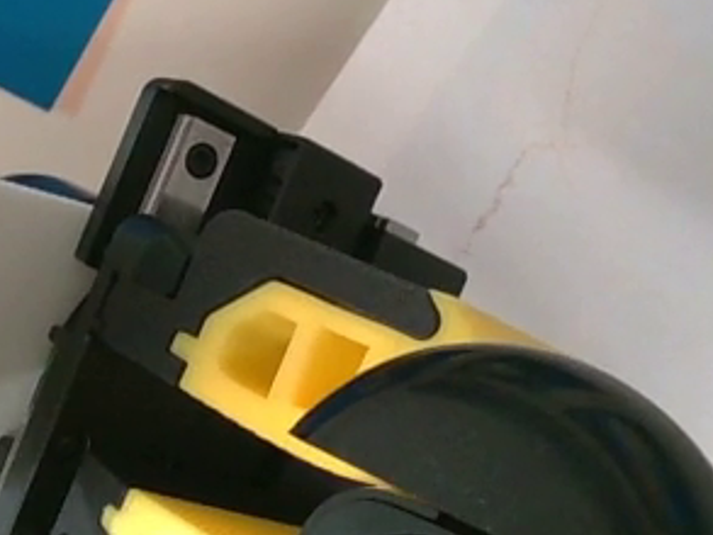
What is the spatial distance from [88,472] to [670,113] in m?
0.34

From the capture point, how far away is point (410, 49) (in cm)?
57.8

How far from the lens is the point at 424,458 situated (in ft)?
0.29

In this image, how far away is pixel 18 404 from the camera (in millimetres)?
160

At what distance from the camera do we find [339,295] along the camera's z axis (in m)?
0.12

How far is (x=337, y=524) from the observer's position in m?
0.10

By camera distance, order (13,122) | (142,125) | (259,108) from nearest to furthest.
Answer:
(142,125) → (13,122) → (259,108)

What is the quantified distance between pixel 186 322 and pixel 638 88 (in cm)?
34.3

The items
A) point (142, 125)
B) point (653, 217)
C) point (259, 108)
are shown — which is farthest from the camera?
point (259, 108)

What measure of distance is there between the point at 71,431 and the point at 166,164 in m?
0.05

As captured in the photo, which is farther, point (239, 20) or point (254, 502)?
point (239, 20)

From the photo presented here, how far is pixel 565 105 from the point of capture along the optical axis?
0.46 metres

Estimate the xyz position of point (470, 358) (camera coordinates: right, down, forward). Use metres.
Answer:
(0.011, 0.009, 0.090)

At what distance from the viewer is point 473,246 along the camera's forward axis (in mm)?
471

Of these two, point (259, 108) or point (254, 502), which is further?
point (259, 108)

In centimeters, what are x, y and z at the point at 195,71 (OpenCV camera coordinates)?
(-11.0, -13.3, 66.4)

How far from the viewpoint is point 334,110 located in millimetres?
614

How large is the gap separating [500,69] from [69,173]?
315mm

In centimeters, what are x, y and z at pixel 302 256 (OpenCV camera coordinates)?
(-0.7, -0.1, 12.6)

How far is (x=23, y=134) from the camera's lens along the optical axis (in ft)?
2.08

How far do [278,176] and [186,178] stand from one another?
0.057 ft

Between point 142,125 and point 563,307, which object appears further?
point 563,307
